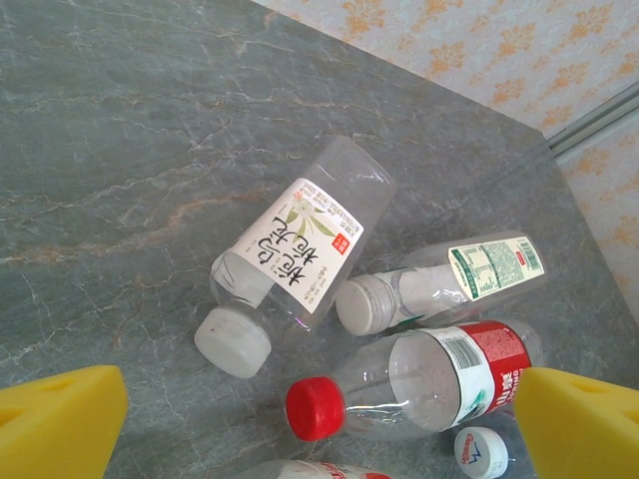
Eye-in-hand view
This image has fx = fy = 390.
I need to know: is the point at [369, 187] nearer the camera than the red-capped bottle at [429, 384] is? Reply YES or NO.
NO
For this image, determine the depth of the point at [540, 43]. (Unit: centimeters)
53.3 cm
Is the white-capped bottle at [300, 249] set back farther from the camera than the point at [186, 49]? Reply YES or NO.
NO
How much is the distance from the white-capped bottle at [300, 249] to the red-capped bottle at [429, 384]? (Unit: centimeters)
11.5 cm
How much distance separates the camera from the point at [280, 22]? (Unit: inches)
16.7 in
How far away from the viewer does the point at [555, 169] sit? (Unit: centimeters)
66.9 cm
